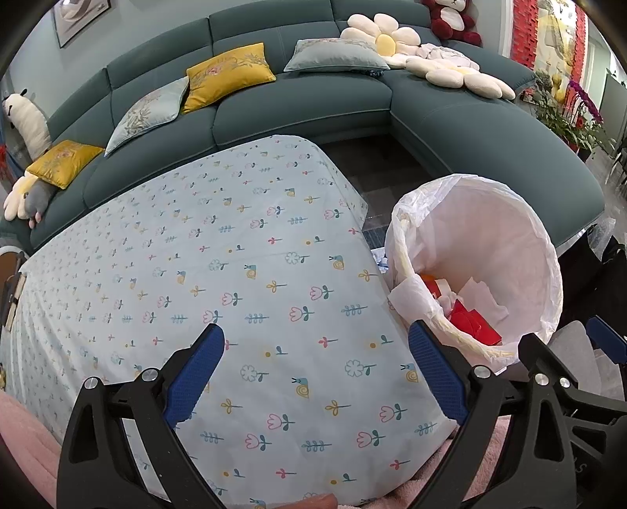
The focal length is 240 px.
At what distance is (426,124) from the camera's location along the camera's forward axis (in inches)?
24.29

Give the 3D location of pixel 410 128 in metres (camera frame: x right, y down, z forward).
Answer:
(0.324, -0.429, 0.693)

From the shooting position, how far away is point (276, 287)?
252mm

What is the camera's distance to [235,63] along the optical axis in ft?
2.544

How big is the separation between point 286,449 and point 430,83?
1113 mm

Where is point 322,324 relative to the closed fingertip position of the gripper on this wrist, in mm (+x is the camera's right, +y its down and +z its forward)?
(8, 32, 92)

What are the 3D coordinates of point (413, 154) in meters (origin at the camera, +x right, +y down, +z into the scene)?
(0.382, -0.387, 0.824)

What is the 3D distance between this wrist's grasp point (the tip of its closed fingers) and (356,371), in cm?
10.0

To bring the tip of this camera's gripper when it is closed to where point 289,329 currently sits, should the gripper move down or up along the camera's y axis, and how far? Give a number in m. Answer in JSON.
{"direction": "down", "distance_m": 0.037}

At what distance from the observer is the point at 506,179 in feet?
1.340

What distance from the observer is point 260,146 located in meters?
0.435

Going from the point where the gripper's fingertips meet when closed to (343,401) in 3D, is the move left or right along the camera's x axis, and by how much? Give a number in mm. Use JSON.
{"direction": "right", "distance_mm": 25}

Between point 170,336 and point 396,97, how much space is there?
0.984 metres

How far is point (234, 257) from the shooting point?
0.923ft

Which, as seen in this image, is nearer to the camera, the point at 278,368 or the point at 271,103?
the point at 278,368

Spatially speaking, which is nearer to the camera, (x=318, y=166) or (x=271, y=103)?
(x=318, y=166)

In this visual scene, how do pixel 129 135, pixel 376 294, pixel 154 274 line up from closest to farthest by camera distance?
pixel 376 294, pixel 154 274, pixel 129 135

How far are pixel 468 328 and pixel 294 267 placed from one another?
26.3 centimetres

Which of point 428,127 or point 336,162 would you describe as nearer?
point 428,127

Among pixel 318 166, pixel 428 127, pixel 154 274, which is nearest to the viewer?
pixel 154 274

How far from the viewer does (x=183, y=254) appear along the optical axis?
0.967ft

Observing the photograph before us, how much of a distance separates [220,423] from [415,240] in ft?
1.071

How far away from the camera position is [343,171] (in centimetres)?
104.6

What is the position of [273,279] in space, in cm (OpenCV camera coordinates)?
(-4.4, 2.7, 25.8)

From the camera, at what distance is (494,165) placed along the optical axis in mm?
432

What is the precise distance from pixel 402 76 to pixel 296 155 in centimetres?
83.3

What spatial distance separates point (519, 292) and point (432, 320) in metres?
0.235
